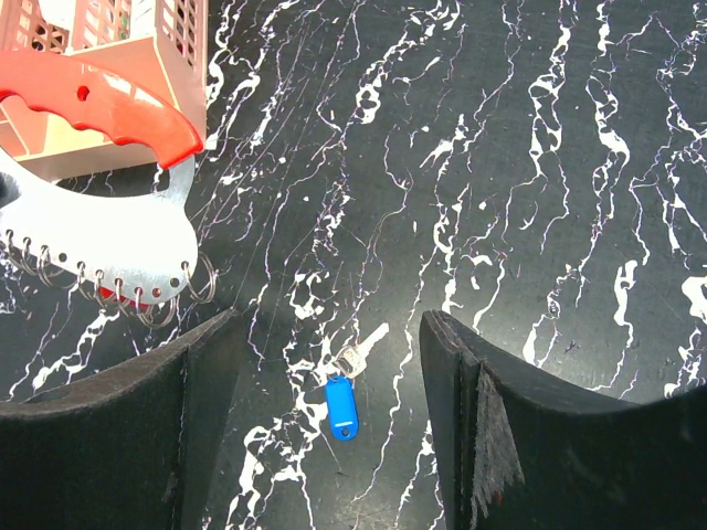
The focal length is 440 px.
Across the image, toward the blue oblong plastic tag, which way does the orange slotted organiser at (158, 52) need to go? Left or right?

right

Find the blue oblong plastic tag in the image. Is the red grip to the right or left of it?

left

To put the blue oblong plastic tag at the red grip, which way in the frame must it move? Answer with up or down.

up

The red grip is the target. Does the blue oblong plastic tag need to go farther from the camera or closer to it to reach it? Answer with one word.

closer

Tell me whether the orange slotted organiser at (158, 52) has to head closer to the camera or farther from the camera to reach the red grip.

closer

With respect to the picture, does the orange slotted organiser at (158, 52) head down or up to reach the blue oblong plastic tag?

down

